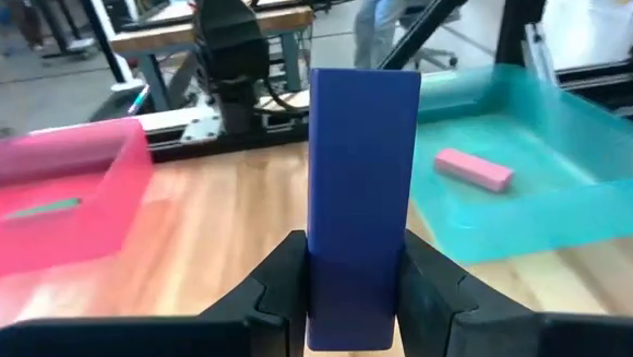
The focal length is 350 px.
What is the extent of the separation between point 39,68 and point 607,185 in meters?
5.55

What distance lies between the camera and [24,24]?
422.4 centimetres

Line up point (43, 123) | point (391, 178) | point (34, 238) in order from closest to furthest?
1. point (391, 178)
2. point (34, 238)
3. point (43, 123)

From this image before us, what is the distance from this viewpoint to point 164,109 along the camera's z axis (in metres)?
1.61

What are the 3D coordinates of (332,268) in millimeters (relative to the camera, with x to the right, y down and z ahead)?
(4, 23, 89)

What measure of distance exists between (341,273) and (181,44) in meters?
1.65

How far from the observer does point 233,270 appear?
31.0 centimetres

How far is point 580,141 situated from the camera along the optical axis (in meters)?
0.36

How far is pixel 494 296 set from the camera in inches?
2.60

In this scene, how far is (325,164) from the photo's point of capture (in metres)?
0.08

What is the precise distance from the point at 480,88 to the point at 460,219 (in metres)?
0.30

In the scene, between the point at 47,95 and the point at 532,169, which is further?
the point at 47,95

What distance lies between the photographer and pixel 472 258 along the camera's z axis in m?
0.28

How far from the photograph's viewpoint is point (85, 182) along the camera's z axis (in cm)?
46.2

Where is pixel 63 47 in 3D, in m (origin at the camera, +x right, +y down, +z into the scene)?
(-3.181, -1.649, 4.441)

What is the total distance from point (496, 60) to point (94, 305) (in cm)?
54.1

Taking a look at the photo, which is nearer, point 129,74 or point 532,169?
point 532,169

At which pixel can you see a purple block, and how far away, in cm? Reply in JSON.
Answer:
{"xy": [362, 195], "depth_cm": 8.6}
